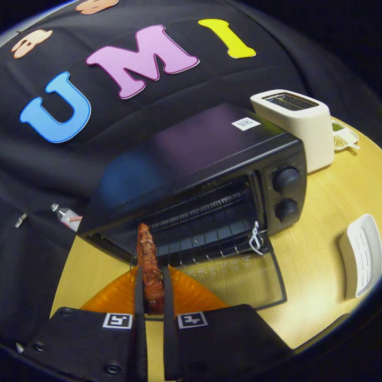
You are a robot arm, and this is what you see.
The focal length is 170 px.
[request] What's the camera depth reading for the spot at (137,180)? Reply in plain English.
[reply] From where the picture was taken, the spot at (137,180) is about 23.7 centimeters away.
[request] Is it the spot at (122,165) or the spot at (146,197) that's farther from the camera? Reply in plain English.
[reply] As for the spot at (122,165) and the spot at (146,197), the farther away is the spot at (122,165).
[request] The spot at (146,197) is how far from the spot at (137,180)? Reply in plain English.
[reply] The spot at (146,197) lies at a distance from the spot at (137,180) of about 5.4 centimeters.
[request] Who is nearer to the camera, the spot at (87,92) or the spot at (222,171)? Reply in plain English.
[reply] Between the spot at (87,92) and the spot at (222,171), the one that comes first in depth is the spot at (222,171).
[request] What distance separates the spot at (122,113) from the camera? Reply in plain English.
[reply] The distance from the camera to the spot at (122,113) is 56.2 centimeters.
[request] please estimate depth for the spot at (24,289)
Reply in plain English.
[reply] Along the camera's viewing axis, the spot at (24,289) is 38.7 centimeters out.
